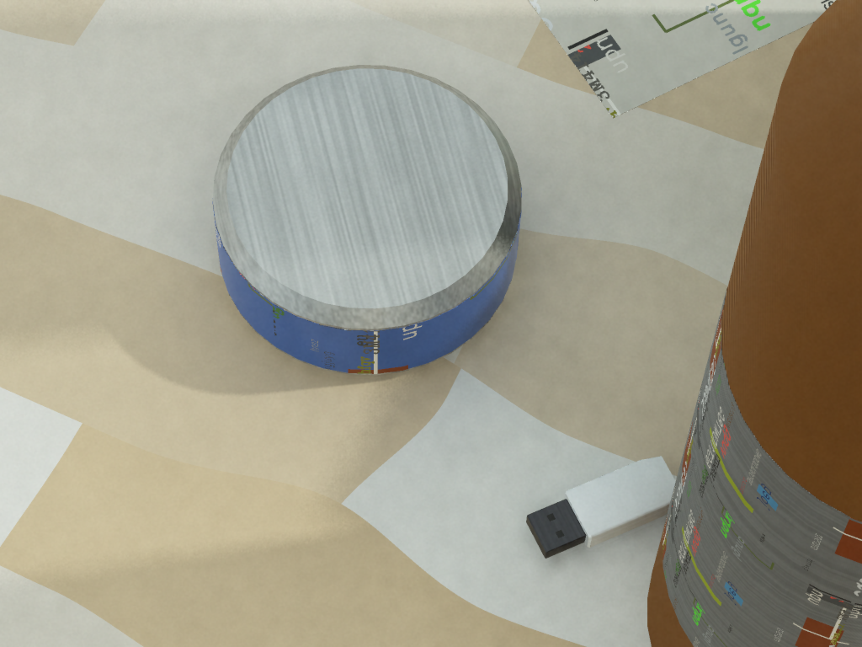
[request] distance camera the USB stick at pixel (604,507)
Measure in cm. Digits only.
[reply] 64.4
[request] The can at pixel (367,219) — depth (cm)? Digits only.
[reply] 65.4
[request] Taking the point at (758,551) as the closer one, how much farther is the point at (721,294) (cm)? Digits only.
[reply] 16.2
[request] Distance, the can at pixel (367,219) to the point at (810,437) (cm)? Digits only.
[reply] 21.2
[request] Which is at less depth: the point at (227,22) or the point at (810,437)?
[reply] point at (810,437)
